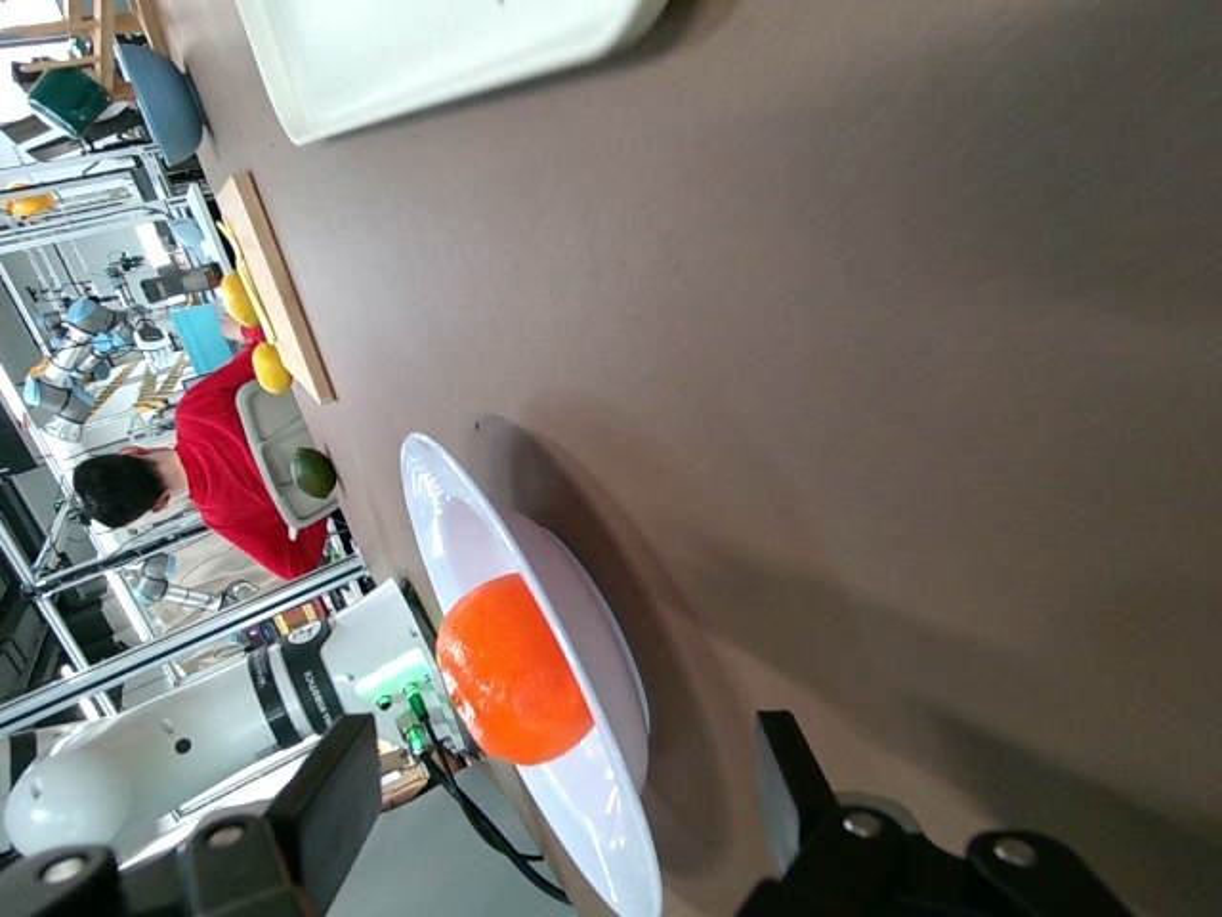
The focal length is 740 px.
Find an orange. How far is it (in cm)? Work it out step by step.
Location: (506, 673)
Edges: (466, 595), (548, 759)
Size in pixels = √((548 − 466)² + (759 − 595)²) = 183 px
Physical size ≈ 7.0 cm
Distance from the camera = focal length × physical size ÷ size in pixels = 740 × 7.0 ÷ 183 = 28.3 cm
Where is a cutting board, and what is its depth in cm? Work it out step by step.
Location: (287, 325)
Edges: (230, 179), (315, 400)
Size in pixels = √((315 − 230)² + (400 − 179)²) = 237 px
Physical size ≈ 23.7 cm
Distance from the camera = focal length × physical size ÷ size in pixels = 740 × 23.7 ÷ 237 = 74.0 cm
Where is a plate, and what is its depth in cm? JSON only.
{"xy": [587, 791], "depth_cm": 32.7}
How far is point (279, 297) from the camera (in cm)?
75.8
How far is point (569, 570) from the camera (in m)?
0.265
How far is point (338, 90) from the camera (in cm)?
32.0
